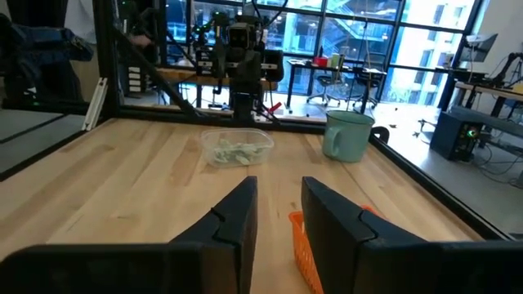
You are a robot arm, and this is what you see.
> What distance lies between the basket @ 304,258 and the tips of the gripper? Measure in cm.
Approx. 19.9cm.
